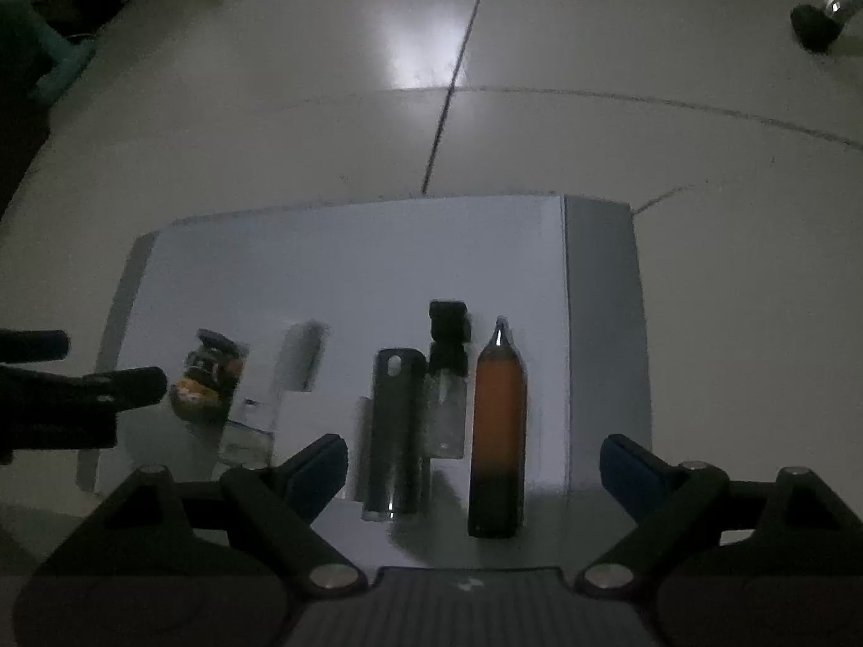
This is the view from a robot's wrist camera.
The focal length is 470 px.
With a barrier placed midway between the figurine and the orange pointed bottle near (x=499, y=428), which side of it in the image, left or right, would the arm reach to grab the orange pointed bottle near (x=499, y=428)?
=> right
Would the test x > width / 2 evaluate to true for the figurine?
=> no
